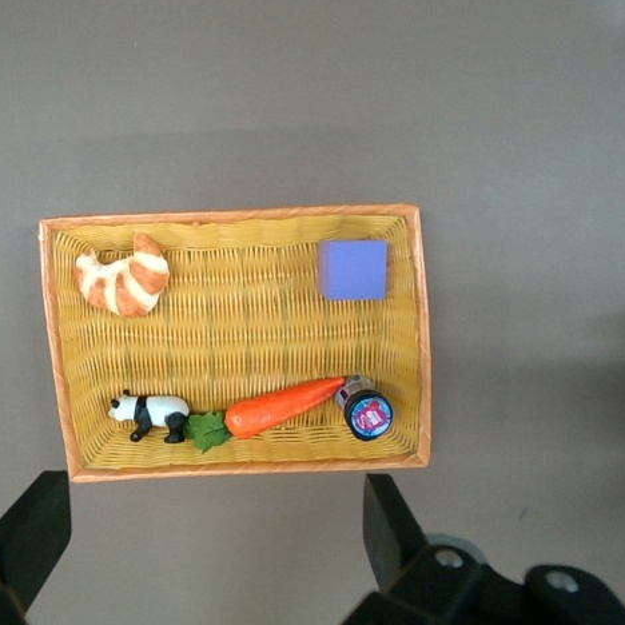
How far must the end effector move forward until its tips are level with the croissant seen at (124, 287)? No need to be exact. About 39cm, forward only.
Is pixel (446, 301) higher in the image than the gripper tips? Yes.
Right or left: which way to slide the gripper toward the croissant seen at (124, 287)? My answer: left.
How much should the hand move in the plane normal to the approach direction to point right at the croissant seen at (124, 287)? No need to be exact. Shift 12cm left and 5cm up.
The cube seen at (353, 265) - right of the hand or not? Yes
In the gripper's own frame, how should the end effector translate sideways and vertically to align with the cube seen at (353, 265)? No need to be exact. The alignment correction needed for the cube seen at (353, 265) in gripper coordinates is 12cm right and 8cm up.
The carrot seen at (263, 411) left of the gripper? No
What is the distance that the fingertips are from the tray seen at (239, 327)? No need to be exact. Approximately 44cm.
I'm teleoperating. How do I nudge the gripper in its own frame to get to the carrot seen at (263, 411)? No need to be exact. The gripper should go 3cm right, 9cm down and 41cm forward.
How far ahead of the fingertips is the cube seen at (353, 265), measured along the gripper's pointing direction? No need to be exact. 38cm from the fingertips.
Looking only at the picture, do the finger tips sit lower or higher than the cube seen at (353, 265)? The finger tips are lower in the picture.
